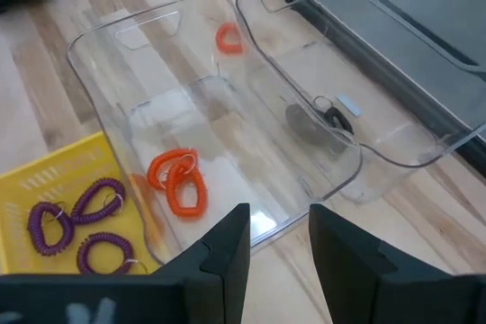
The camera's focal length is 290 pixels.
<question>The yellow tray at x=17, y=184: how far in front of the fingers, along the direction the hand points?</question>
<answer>14.7 centimeters</answer>
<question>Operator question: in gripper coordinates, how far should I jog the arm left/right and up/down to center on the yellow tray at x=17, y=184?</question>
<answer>left 22.7 centimeters and down 5.5 centimeters</answer>
